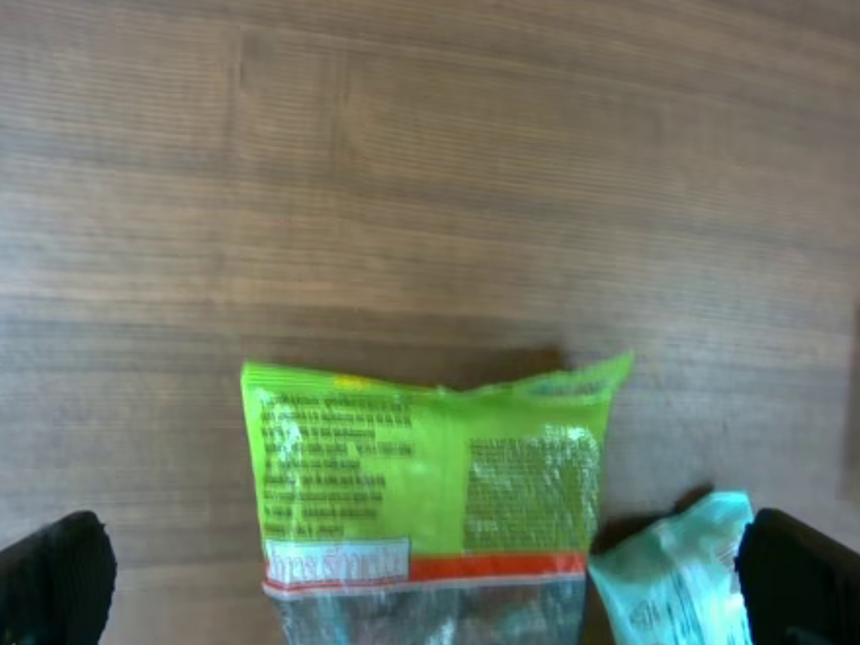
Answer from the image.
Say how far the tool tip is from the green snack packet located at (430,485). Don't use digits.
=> Twelve centimetres.
